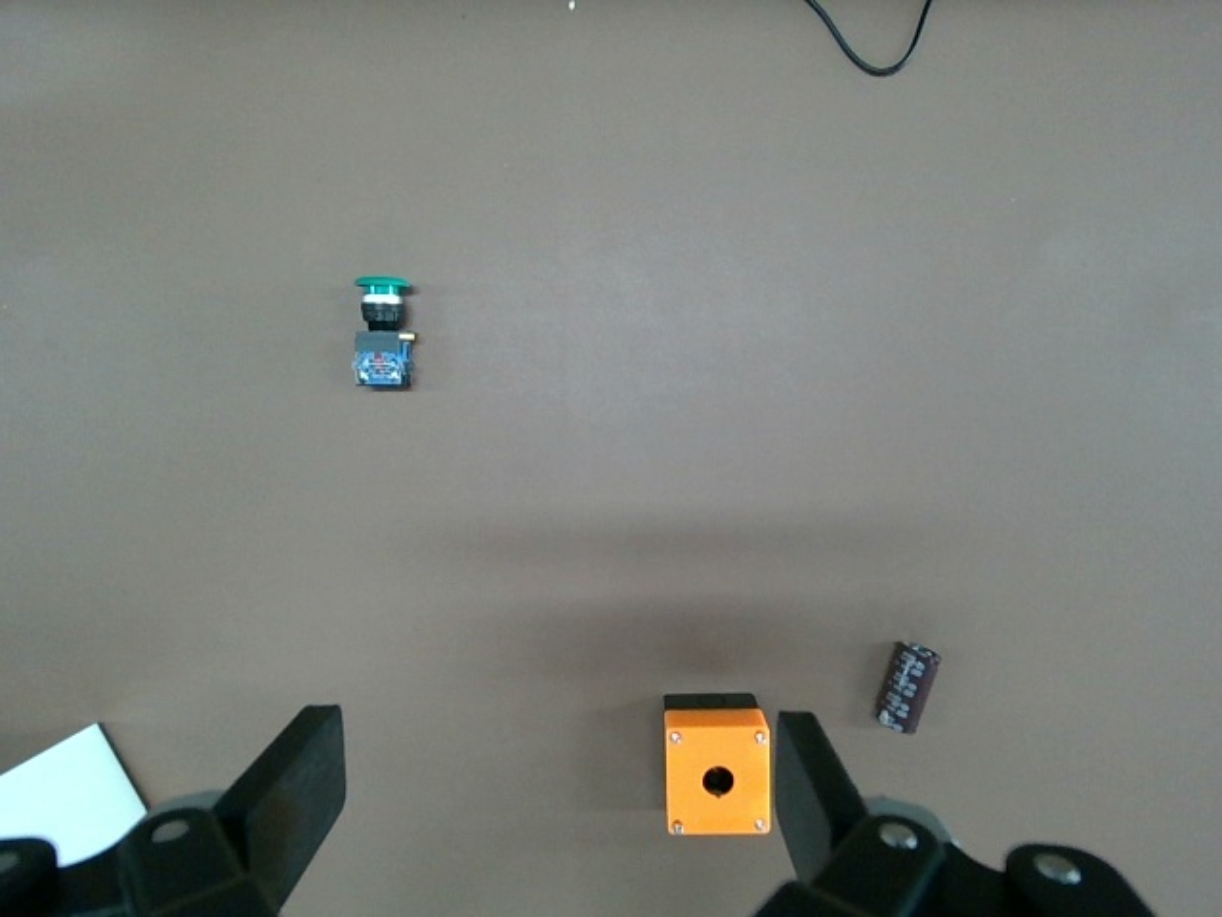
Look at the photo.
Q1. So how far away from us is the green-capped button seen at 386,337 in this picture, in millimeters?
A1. 529 millimeters

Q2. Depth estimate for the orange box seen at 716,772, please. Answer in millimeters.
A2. 533 millimeters

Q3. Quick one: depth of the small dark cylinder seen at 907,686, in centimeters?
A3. 54.3 centimeters

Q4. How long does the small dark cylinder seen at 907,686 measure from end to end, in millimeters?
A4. 64 millimeters

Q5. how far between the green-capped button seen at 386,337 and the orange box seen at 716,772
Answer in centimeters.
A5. 39.4 centimeters

